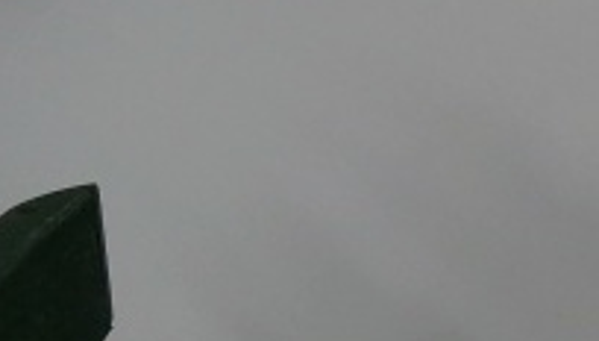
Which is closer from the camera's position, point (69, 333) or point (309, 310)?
point (69, 333)

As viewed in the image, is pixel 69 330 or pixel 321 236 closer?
pixel 69 330

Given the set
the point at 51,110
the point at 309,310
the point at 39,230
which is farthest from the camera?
the point at 51,110

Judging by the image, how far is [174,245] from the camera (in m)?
0.210

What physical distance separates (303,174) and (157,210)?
52mm

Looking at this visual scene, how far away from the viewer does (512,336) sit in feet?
0.644

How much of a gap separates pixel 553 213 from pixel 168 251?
134 mm

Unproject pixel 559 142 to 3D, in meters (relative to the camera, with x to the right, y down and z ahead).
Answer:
(0.101, -0.011, 0.243)

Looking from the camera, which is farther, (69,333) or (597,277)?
(597,277)

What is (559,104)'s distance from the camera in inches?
10.00

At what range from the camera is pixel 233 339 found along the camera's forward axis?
0.193 m

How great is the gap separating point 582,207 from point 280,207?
4.29 inches

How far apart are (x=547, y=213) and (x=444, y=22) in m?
0.103

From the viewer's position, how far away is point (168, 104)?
0.820 ft

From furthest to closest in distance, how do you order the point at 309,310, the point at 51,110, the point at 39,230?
1. the point at 51,110
2. the point at 309,310
3. the point at 39,230

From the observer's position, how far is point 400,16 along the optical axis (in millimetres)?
283

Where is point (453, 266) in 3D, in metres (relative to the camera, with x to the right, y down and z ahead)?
(0.052, 0.032, 0.210)

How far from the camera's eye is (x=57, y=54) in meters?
0.265

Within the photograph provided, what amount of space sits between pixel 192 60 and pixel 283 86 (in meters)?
0.040

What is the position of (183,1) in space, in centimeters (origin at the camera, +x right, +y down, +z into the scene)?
(-5.1, -7.5, 28.6)

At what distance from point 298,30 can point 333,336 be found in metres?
0.138

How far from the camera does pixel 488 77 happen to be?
0.860 ft

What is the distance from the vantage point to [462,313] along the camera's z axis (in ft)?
0.657
